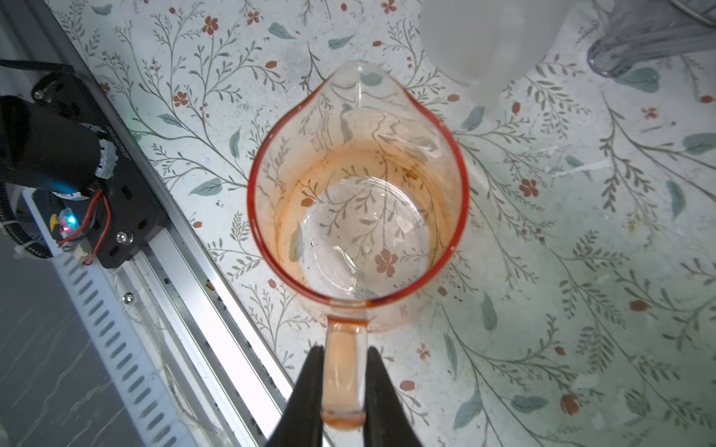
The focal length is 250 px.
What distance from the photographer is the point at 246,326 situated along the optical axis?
0.21 metres

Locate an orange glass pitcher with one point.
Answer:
(356,201)

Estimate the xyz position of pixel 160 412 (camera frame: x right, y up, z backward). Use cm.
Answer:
(-15.5, -15.4, -21.0)

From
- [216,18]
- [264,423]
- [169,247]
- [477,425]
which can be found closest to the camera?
[477,425]

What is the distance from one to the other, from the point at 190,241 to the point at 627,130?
1.202 feet

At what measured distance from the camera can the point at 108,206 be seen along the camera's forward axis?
0.768 feet

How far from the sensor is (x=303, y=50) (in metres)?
0.24

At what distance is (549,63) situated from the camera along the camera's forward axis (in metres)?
0.20

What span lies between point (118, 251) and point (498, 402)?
1.091 feet

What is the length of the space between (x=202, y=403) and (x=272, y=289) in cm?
10.4

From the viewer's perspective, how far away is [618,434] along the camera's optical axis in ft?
0.55

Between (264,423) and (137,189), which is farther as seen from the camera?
(137,189)

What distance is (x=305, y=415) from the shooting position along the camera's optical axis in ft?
0.20

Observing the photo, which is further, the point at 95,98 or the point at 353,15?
the point at 95,98

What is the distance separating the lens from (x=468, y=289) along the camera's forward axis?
0.19 m

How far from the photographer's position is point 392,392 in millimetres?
70

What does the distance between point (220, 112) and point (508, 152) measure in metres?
0.26

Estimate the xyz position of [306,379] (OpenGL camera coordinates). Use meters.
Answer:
(-0.012, -0.045, -0.075)
